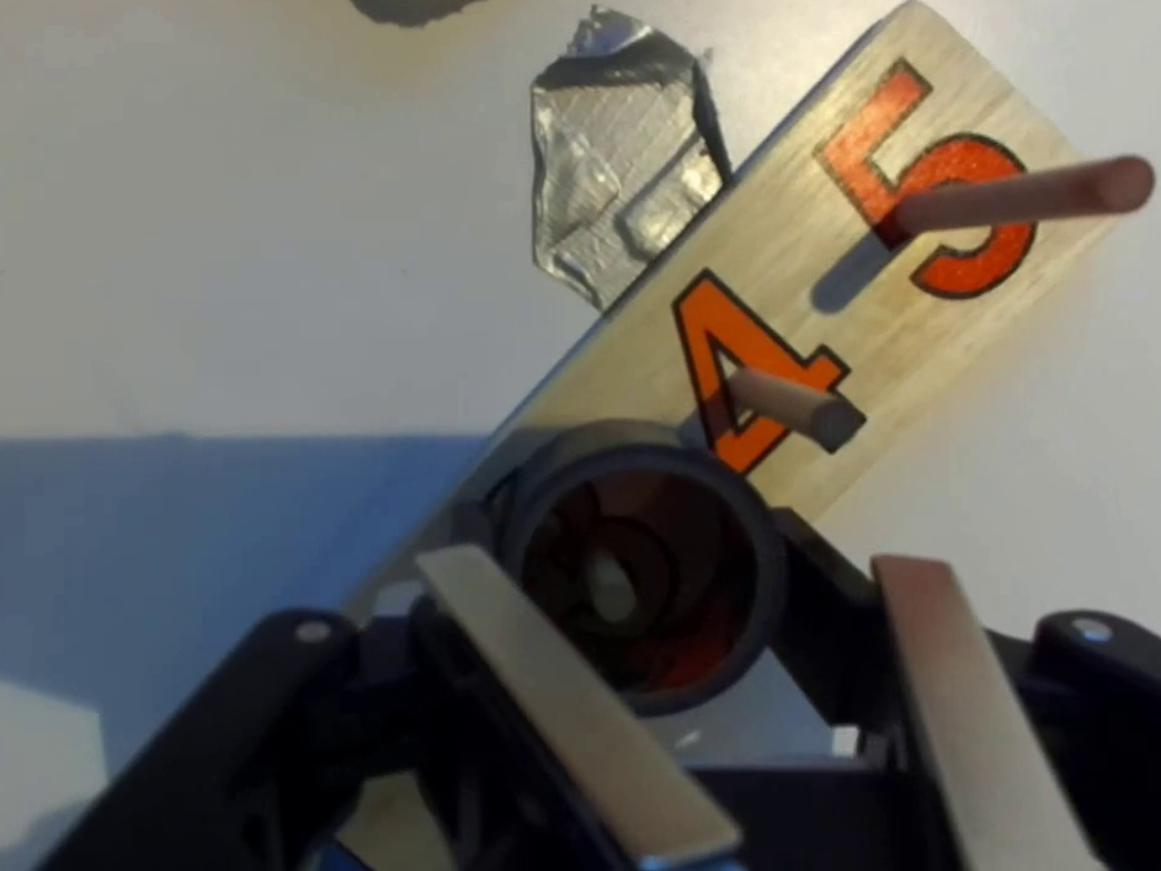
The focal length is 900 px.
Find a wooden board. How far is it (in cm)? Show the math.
Pixel: (915, 121)
Opposite edges: (679, 241), (894, 441)
Span in the image = sqrt((894 - 679)^2 + (441 - 241)^2) = 294 px
Physical span ≈ 5.5 cm
Depth = focal length * physical span / span in the image = 900 * 5.5 / 294 = 16.8 cm
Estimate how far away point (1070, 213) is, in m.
0.120
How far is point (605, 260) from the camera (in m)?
0.172
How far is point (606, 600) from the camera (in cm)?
15.7
